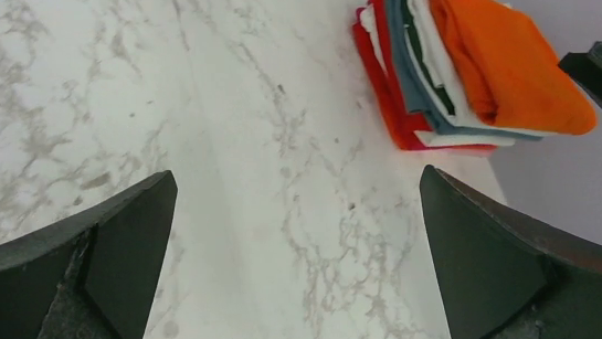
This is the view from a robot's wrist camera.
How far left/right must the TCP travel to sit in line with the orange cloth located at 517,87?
right 24.7 cm
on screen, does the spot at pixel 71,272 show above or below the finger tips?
below
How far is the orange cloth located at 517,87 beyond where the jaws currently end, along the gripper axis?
26.4 cm
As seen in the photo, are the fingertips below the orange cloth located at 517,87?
yes
